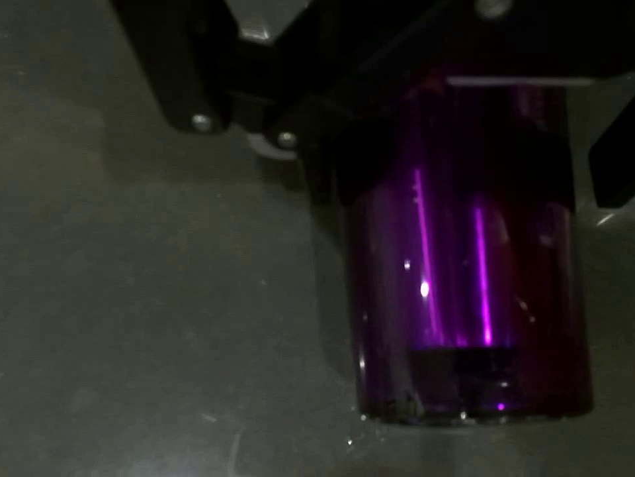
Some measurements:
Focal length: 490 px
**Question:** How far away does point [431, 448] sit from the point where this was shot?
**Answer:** 15.8 cm

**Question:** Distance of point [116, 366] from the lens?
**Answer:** 16.1 cm

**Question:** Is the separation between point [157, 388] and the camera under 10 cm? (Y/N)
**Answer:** N

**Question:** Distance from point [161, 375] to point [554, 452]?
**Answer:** 13.3 cm

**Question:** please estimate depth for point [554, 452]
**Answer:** 15.8 cm

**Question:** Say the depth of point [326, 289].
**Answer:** 16.3 cm

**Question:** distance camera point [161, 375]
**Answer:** 16.1 cm

